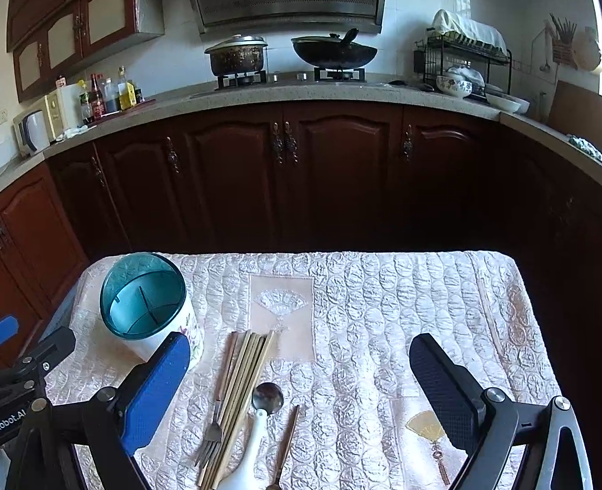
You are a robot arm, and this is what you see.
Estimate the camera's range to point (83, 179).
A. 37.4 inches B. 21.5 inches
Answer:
A
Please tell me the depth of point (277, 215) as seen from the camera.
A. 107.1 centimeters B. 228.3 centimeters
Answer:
A
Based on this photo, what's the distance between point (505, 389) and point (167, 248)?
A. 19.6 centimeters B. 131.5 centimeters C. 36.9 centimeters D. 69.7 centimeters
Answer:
B
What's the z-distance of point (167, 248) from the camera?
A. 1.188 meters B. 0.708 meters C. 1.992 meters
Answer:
A
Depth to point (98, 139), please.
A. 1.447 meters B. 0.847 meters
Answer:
B
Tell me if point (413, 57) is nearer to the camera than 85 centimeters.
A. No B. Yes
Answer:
A
